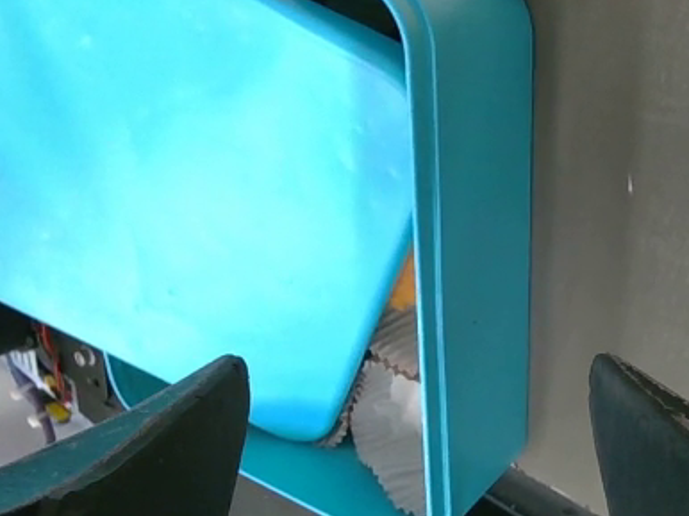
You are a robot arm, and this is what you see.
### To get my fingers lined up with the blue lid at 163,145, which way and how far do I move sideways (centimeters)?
8.2 left

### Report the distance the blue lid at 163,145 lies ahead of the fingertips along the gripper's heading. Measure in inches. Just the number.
3.6

